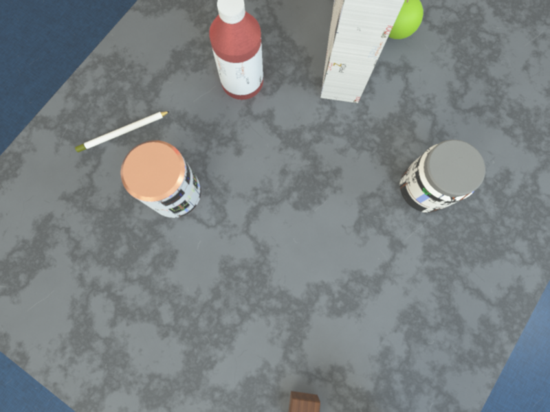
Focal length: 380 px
Checking: how far is the can near (161, 178) from my camera right now? In cm, please. Answer in a sentence. The can near (161, 178) sits 43.5 centimetres from the camera.
Checking: how far is the pen near (120, 131) from my camera right now? In cm, please. Answer in a sentence. The pen near (120, 131) sits 55.5 centimetres from the camera.
Checking: how far is the bottle near (237, 49) from my camera right now? In cm, please. Answer in a sentence. The bottle near (237, 49) sits 46.1 centimetres from the camera.
Checking: how far is the spot at pixel (184, 167) from my camera right now? In cm, please. Answer in a sentence. The spot at pixel (184, 167) sits 44.2 centimetres from the camera.
Checking: how far is the spot at pixel (17, 13) from my camera right now? In cm, please. Answer in a sentence. The spot at pixel (17, 13) sits 133.4 centimetres from the camera.
Checking: how far is the jar near (443, 176) from my camera right now? In cm, please. Answer in a sentence. The jar near (443, 176) sits 44.8 centimetres from the camera.
How much distance lies between the spot at pixel (244, 25) and the jar near (443, 176), point to point? In cm, please. Answer in a sentence. The Euclidean distance from the spot at pixel (244, 25) to the jar near (443, 176) measures 29.2 centimetres.
